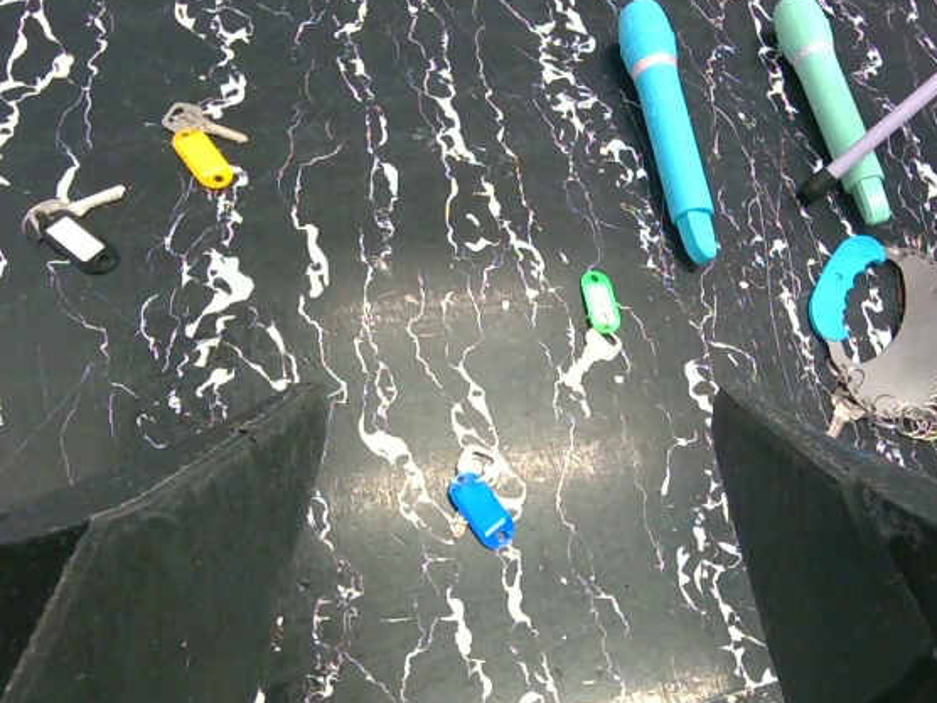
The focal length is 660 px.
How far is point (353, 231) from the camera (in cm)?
43.8
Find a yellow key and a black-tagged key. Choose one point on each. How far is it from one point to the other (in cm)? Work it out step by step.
Yellow key: at (192, 145), depth ≈ 42.8 cm
Black-tagged key: at (73, 240), depth ≈ 38.4 cm
Offset across the image ≈ 8.3 cm
Depth offset = 42.8 - 38.4 = 4.4 cm
Straight-line distance = sqrt(offset across the image^2 + depth offset^2) = sqrt(8.3^2 + 4.4^2) = 9.4 cm
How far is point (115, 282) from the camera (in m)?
0.385
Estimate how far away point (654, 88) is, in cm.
52.1
